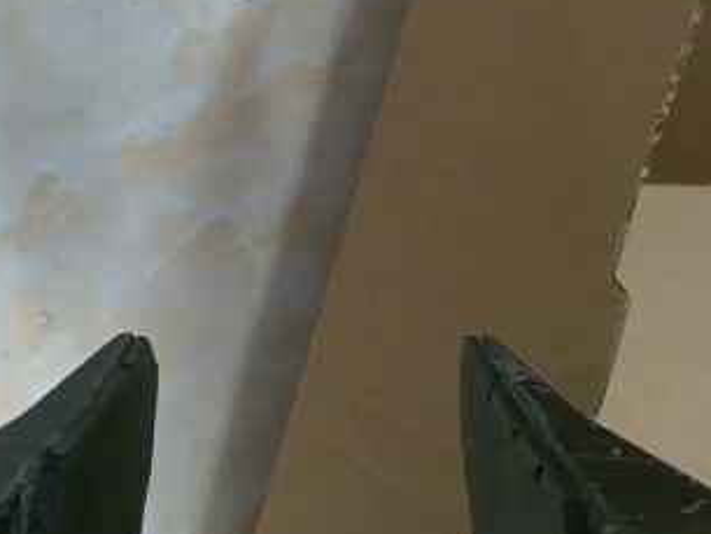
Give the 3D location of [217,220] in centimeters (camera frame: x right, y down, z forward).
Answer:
(-2.8, -1.0, 20.5)

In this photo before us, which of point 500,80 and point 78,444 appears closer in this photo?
point 78,444

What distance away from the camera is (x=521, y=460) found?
109mm

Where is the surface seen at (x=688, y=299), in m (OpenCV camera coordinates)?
(0.089, 0.009, 0.275)

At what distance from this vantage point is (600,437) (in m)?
0.107

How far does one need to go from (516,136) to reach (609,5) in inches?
1.03

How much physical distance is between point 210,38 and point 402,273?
0.058 meters

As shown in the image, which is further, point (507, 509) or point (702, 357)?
point (702, 357)

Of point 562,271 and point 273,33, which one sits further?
point 273,33

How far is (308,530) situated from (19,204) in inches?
3.38

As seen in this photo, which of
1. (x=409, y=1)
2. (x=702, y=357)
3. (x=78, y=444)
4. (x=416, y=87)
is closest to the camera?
(x=78, y=444)

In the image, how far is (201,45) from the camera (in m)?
0.192

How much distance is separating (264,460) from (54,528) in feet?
0.474

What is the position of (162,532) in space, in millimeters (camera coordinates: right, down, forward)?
(-43, 59, 223)

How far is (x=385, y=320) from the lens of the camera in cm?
19.3

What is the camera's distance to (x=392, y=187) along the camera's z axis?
19.3 centimetres

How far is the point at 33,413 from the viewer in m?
0.111

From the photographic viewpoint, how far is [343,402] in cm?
19.9

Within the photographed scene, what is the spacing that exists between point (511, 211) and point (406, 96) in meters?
0.033

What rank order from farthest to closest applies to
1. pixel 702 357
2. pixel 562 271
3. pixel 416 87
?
pixel 702 357, pixel 416 87, pixel 562 271

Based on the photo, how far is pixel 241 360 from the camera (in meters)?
0.219

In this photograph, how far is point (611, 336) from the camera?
16.1 cm

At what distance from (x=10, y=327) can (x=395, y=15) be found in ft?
0.329
